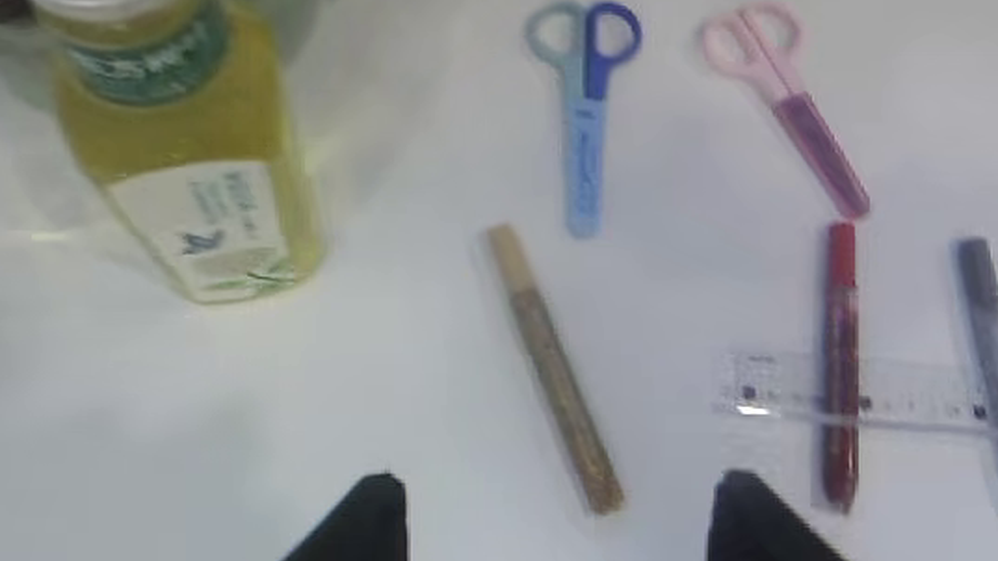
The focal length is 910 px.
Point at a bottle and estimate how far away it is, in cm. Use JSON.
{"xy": [168, 78], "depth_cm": 23.6}
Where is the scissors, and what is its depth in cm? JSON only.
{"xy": [582, 65], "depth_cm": 42.7}
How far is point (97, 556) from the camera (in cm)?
33.8
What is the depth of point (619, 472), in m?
0.369
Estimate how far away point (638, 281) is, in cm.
39.7
